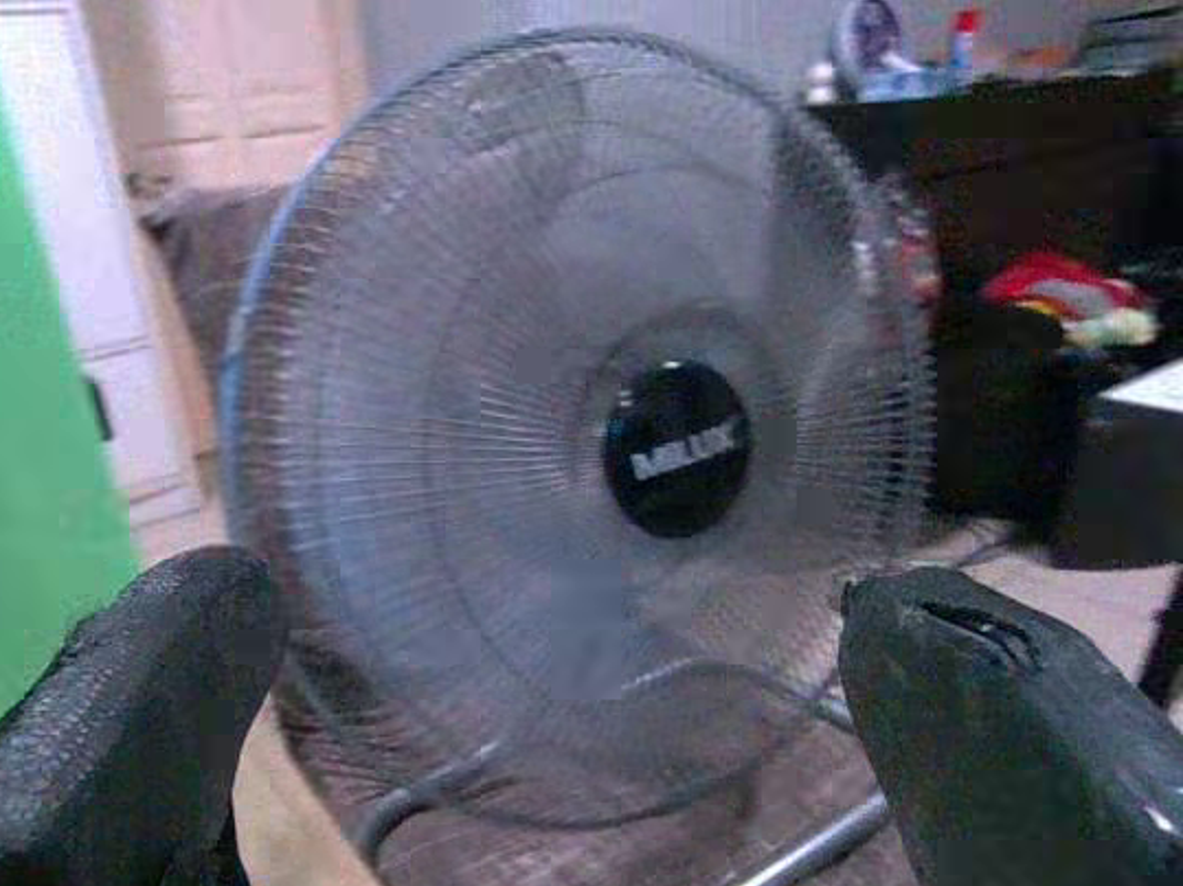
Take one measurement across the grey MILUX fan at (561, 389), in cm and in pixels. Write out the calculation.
Actual span ≈ 37.9 cm
Endpoints: (439, 71), (716, 789)
Span in pixels = √((716 − 439)² + (789 − 71)²) = 770 px
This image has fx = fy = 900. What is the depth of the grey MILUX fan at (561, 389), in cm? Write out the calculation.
Distance from the camera = focal length × actual span / span in pixels = 900 × 37.9 / 770 = 44.3 cm
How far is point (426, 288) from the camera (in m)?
0.40
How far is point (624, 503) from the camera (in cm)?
43.8
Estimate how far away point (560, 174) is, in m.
0.41
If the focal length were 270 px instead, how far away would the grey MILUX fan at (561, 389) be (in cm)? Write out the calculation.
Distance from the camera = focal length × actual span / span in pixels = 270 × 37.9 / 770 = 13.3 cm
